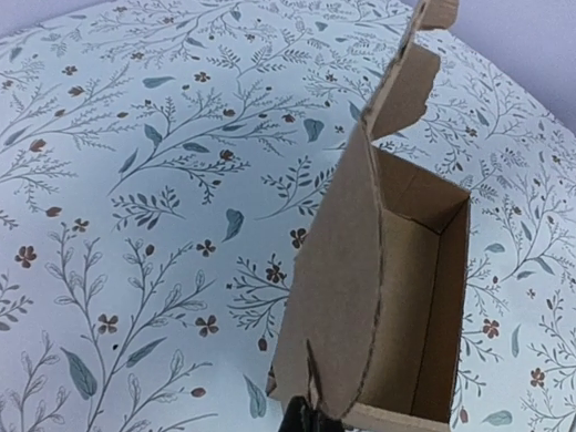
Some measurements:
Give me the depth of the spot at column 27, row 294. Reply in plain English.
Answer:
It's about 20.3 cm away.
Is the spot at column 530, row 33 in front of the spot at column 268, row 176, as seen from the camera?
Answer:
Nope.
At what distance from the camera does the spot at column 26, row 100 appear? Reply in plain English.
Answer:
About 29.3 cm from the camera.
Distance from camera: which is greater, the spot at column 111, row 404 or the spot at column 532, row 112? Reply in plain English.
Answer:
the spot at column 532, row 112
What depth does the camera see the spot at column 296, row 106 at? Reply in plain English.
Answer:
Maybe 36.0 cm.
